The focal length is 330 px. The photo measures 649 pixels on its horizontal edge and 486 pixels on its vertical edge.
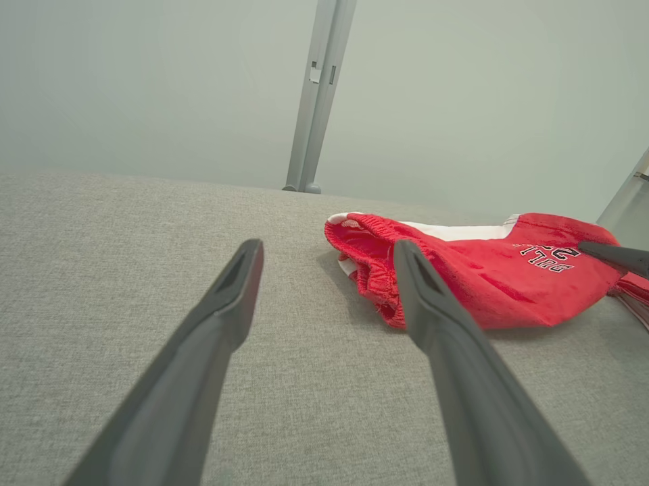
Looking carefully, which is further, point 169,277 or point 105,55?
point 105,55

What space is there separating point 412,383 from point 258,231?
0.195 metres

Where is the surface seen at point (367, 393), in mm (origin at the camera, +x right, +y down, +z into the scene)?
(28, 97, 213)

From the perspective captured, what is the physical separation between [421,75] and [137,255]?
670 mm

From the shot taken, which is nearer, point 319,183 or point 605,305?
point 605,305

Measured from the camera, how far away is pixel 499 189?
90.8 centimetres

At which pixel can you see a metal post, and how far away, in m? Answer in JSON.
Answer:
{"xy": [315, 94], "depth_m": 0.666}

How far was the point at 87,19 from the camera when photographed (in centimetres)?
50.8

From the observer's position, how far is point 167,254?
27.2 centimetres

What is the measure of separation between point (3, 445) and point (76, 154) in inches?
25.41

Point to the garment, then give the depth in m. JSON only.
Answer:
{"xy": [481, 277], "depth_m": 0.293}

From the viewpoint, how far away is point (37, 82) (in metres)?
0.541

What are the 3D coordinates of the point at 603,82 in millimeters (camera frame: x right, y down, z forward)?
(686, -395, 779)

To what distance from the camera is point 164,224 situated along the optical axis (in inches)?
12.09

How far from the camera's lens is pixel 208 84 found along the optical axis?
1.984 ft

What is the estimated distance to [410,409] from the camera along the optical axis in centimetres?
21.2

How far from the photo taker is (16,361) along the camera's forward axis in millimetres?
176

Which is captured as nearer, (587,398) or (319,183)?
(587,398)

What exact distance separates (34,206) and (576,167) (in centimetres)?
117.5
